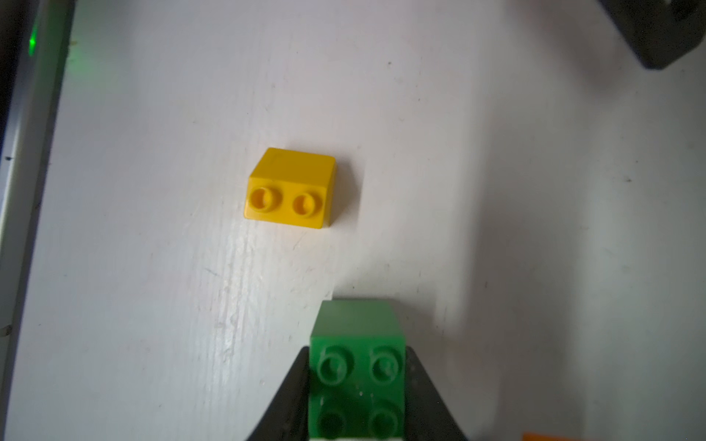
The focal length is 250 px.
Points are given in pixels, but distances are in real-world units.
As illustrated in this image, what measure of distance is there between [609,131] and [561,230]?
2.16 inches

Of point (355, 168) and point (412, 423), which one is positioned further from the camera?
point (355, 168)

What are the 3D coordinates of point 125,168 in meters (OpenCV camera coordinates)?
(-0.116, -0.024, 0.126)

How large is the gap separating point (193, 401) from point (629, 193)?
243 millimetres

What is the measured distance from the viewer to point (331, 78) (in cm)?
12.7

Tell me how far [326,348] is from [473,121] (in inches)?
4.75

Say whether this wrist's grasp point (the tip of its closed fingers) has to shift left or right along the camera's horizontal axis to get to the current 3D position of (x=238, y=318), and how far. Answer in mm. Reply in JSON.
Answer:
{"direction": "left", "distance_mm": 59}

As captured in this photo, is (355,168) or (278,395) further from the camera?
(355,168)

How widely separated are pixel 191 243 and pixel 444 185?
5.18 inches

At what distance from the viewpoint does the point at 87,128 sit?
12.6 centimetres

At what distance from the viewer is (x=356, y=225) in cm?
12.6

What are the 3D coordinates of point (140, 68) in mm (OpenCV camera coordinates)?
(-110, -72, 127)

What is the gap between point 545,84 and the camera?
0.422 feet

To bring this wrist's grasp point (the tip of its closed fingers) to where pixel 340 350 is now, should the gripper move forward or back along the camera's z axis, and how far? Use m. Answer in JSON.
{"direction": "back", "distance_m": 0.018}

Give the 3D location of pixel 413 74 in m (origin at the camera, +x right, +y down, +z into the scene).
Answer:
(0.031, -0.069, 0.128)

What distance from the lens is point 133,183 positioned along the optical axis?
12.6 cm

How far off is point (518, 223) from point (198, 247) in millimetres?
163

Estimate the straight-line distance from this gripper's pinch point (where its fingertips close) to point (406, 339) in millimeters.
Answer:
40

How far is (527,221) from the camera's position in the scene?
12.7cm

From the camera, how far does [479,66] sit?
129 millimetres

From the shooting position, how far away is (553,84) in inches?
5.07

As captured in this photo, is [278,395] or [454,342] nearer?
[278,395]

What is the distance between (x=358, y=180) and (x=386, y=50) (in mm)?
65

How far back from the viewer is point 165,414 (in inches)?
4.85

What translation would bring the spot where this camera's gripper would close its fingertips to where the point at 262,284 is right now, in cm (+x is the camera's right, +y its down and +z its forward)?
(-4.7, -1.9, 3.0)
